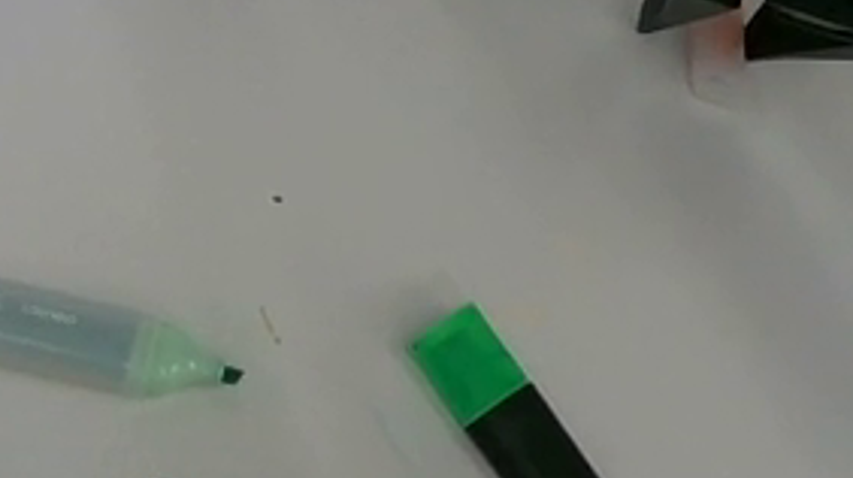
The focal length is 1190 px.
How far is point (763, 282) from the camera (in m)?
0.453
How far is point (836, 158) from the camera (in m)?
0.502
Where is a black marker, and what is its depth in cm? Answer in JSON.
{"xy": [494, 397], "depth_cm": 36.6}
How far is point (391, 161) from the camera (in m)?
0.405
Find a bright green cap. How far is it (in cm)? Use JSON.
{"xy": [458, 352], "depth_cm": 36.9}
